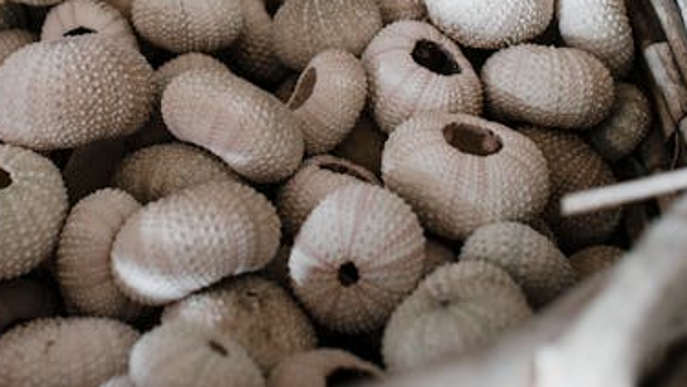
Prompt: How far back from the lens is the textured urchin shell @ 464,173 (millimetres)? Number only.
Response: 414

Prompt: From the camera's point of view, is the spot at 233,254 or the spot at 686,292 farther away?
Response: spot at 233,254

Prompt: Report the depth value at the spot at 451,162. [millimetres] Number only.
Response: 414

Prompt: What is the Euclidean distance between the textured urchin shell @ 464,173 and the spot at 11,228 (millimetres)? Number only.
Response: 116

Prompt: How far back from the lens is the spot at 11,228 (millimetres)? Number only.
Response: 394

